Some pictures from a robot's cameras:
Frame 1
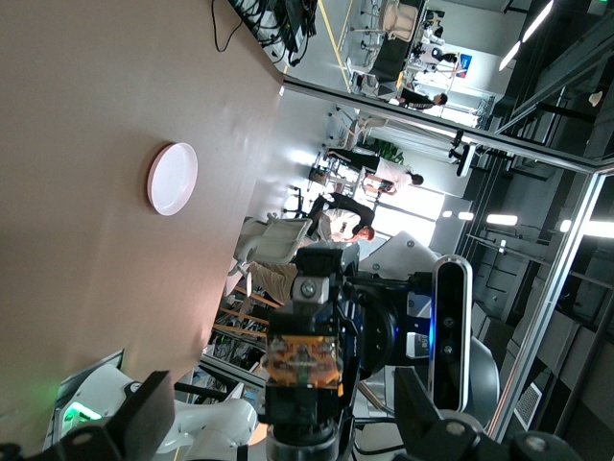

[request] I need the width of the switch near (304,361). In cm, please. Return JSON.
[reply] {"value_cm": 3.0}
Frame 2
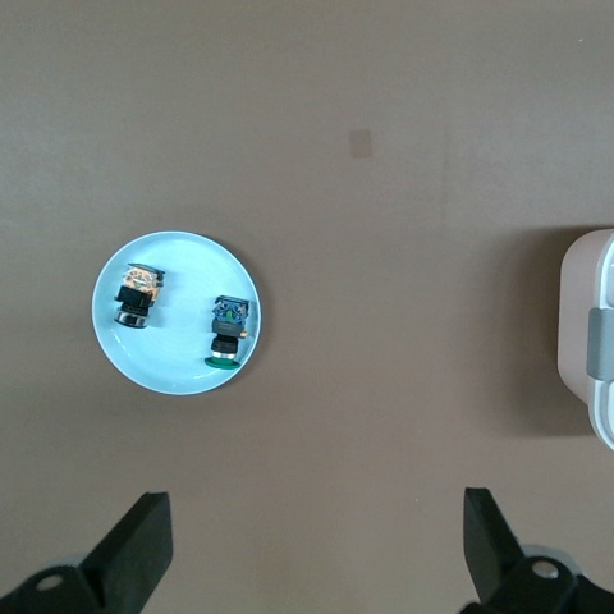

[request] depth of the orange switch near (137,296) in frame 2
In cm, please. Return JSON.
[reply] {"value_cm": 53.1}
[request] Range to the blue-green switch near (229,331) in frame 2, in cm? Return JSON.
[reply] {"value_cm": 54.0}
